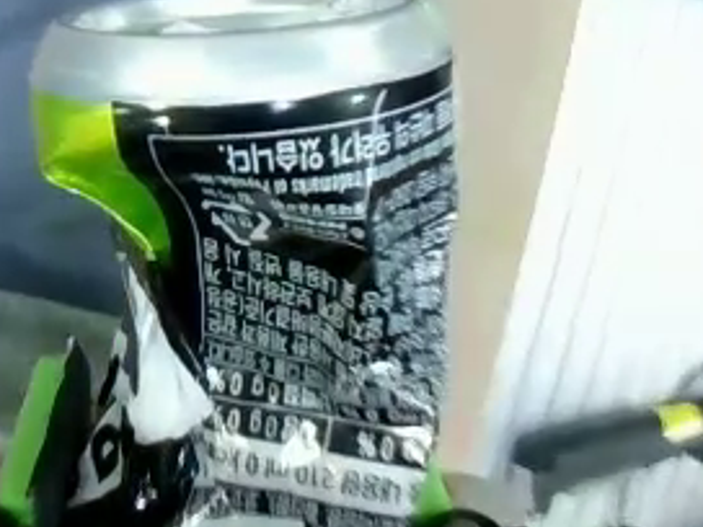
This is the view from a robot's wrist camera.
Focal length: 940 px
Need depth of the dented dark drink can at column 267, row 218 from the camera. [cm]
9.5
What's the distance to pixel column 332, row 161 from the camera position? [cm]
9.2
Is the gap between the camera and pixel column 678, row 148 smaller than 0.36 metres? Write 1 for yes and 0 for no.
0
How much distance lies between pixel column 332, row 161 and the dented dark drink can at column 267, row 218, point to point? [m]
0.009
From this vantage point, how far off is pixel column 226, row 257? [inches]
3.8
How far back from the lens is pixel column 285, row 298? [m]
0.100
